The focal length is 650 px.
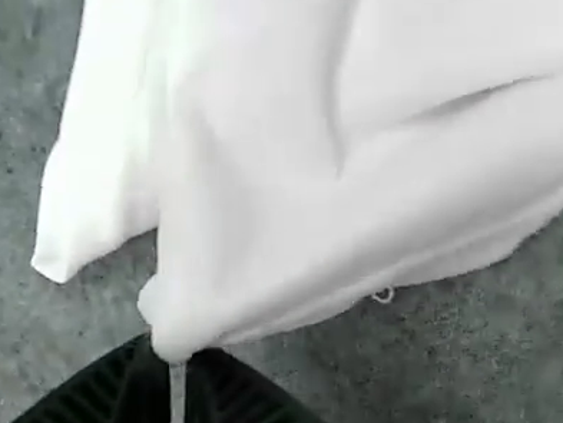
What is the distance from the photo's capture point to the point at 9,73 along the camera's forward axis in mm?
158

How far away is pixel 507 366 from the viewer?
0.189 metres

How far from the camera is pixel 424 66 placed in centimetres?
15.5

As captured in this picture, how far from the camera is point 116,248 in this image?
0.156 meters

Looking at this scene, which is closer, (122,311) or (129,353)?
(129,353)

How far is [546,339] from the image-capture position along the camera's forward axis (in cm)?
18.9

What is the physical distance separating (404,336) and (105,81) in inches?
4.10

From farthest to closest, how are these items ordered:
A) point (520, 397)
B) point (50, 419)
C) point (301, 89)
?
point (520, 397), point (301, 89), point (50, 419)

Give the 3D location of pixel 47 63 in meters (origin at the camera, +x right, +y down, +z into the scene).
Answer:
(-0.058, -0.037, 0.159)

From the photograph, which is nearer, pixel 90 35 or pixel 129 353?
pixel 129 353

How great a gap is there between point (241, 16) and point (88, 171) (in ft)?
0.165

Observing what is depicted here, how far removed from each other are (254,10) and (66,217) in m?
0.065

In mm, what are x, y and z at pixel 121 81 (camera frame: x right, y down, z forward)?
(-38, -31, 152)

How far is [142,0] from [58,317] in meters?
0.083

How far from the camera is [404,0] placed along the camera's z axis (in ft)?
0.513

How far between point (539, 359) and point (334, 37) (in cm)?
10.6

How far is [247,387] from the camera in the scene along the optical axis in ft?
0.372

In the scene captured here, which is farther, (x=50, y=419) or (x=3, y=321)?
(x=3, y=321)

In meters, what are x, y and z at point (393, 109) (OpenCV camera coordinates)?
(0.025, -0.023, 0.154)

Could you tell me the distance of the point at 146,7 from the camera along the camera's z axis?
0.496 feet

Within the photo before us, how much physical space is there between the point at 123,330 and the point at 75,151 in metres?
0.051

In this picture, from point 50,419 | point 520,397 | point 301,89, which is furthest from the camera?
point 520,397

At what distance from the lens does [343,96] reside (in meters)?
0.153
